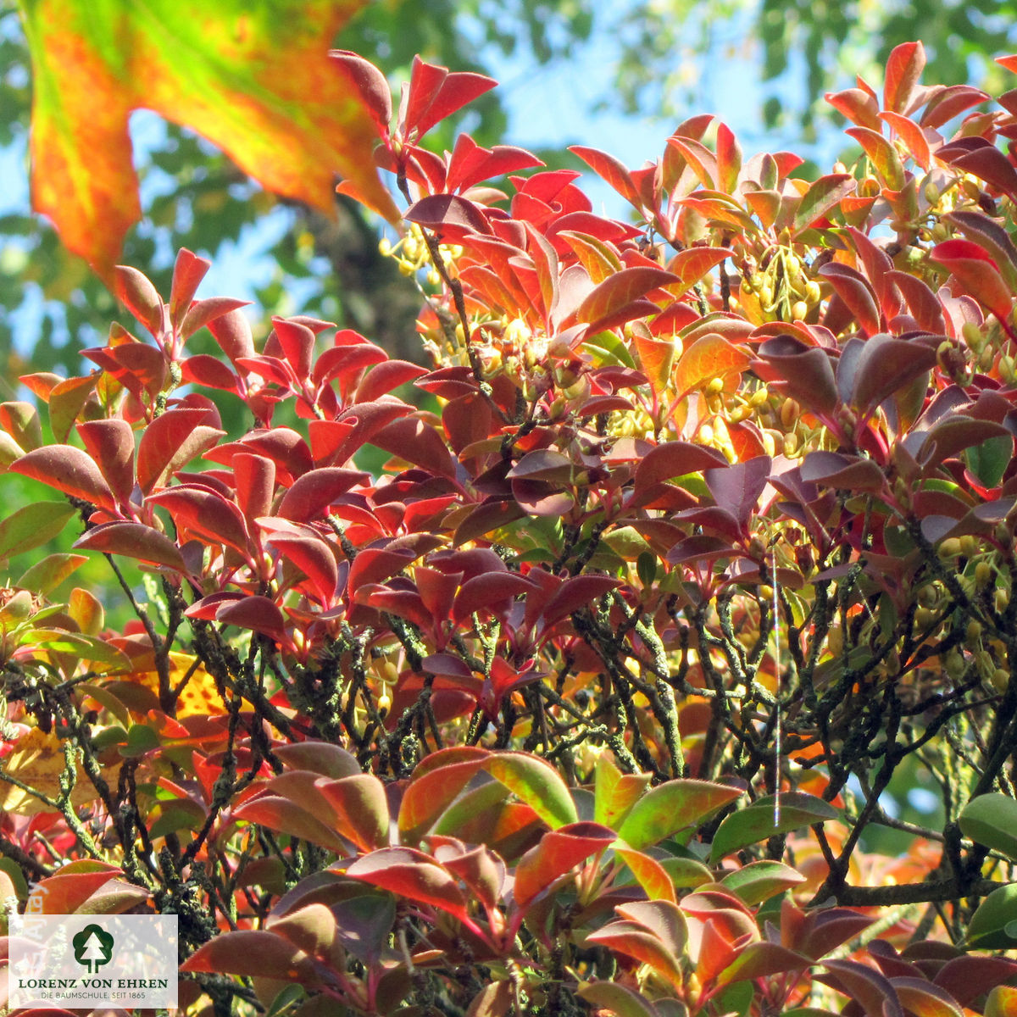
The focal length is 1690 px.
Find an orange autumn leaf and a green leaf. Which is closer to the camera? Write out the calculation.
Orange autumn leaf: pixel (191, 691), depth ≈ 90.6 cm
Green leaf: pixel (766, 823), depth ≈ 65.9 cm
Depths: 65.9 < 90.6
Closer to the camera: green leaf
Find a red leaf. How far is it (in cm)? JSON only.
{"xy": [253, 957], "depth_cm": 60.1}
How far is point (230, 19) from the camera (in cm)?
52.6
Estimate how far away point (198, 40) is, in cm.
52.9
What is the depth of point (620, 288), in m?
0.688
